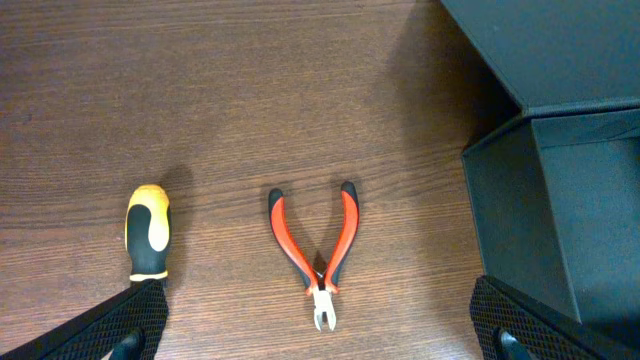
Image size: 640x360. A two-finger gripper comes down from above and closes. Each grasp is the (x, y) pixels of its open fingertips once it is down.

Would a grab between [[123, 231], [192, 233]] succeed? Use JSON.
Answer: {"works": true}

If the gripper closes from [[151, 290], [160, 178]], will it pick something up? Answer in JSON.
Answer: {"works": true}

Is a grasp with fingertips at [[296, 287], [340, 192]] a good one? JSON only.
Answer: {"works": false, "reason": "finger_hits_object"}

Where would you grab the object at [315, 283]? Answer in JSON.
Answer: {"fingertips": [[259, 249], [373, 241]]}

